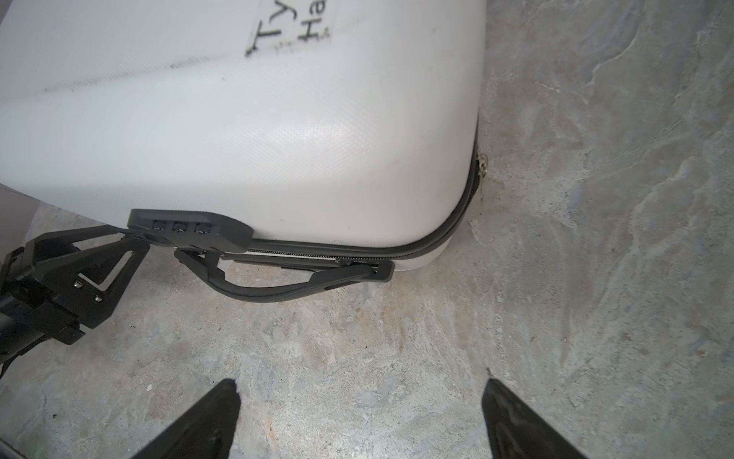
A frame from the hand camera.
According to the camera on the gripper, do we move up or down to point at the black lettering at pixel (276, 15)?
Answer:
Up in the wrist-cam view.
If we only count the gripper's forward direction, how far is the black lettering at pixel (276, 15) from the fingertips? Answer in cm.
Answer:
Looks like 5.8 cm.
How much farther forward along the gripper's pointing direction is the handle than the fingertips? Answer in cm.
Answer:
About 8.9 cm along the axis.
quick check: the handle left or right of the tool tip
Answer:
Easy: left.
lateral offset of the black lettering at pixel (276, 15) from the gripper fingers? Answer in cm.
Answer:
About 2.6 cm left, I think.
